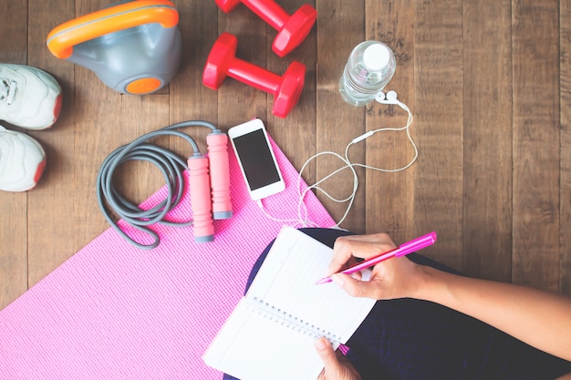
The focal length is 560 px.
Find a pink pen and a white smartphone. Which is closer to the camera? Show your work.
Pink pen: at (389, 255), depth ≈ 65.5 cm
White smartphone: at (256, 159), depth ≈ 87.9 cm
Depths: 65.5 < 87.9
Answer: pink pen
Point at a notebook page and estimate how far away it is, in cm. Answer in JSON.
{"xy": [302, 289], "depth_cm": 76.8}
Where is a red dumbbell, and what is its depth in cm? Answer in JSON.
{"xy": [254, 75], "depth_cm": 84.5}
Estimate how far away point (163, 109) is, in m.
0.889
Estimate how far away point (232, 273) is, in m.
0.880
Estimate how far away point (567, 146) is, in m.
0.911
